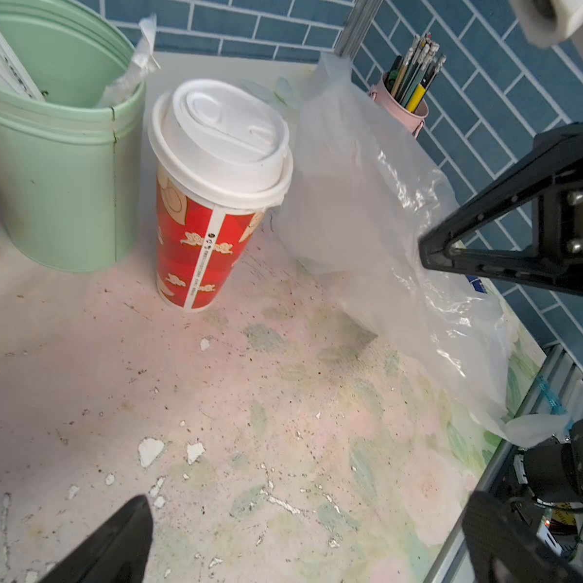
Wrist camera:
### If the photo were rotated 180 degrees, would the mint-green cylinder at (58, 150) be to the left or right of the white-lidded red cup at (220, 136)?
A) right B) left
A

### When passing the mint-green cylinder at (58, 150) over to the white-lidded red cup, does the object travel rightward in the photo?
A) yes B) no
A

